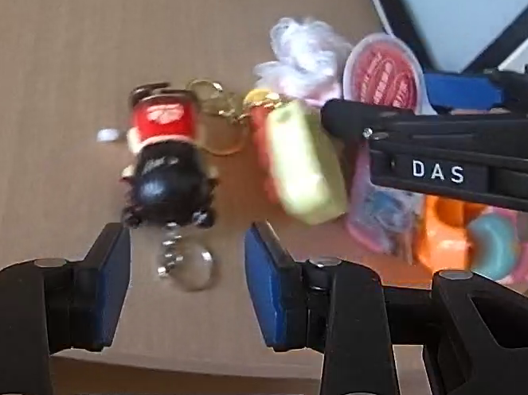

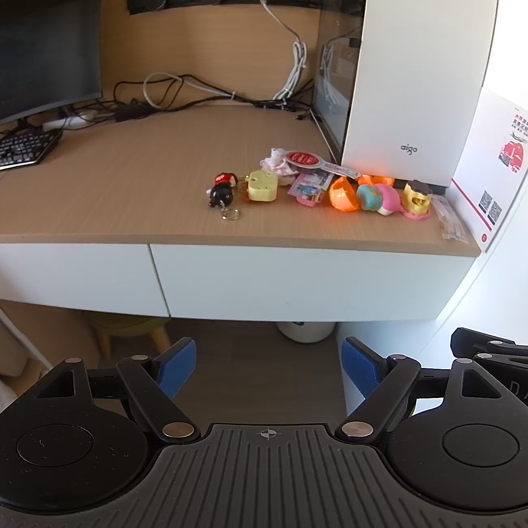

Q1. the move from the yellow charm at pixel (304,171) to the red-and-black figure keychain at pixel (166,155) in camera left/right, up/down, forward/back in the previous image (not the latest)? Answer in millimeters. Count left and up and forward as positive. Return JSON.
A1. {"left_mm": 59, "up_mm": 9, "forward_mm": -29}

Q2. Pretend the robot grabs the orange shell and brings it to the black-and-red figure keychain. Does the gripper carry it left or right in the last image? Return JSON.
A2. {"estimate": "left"}

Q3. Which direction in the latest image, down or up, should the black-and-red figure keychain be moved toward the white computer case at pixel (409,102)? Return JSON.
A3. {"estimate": "up"}

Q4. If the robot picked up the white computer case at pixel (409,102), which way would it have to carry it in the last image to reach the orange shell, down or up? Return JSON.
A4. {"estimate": "down"}

